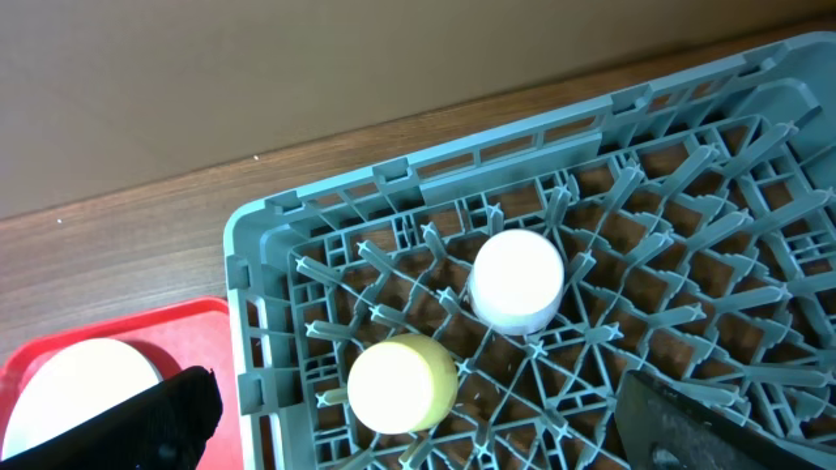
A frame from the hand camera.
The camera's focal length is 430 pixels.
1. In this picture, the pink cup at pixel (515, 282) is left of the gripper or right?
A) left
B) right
B
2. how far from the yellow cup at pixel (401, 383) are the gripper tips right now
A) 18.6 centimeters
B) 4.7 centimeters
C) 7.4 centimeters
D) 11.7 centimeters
A
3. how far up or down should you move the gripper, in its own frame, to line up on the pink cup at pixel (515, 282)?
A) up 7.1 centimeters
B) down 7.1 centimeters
B
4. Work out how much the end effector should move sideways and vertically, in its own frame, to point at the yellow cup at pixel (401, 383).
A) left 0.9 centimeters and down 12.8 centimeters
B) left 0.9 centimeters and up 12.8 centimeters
A
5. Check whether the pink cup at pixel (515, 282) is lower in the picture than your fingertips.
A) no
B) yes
A
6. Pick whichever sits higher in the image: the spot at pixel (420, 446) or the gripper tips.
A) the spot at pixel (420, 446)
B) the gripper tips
B
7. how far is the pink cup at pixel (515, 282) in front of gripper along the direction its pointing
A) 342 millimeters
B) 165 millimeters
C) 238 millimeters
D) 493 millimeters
B
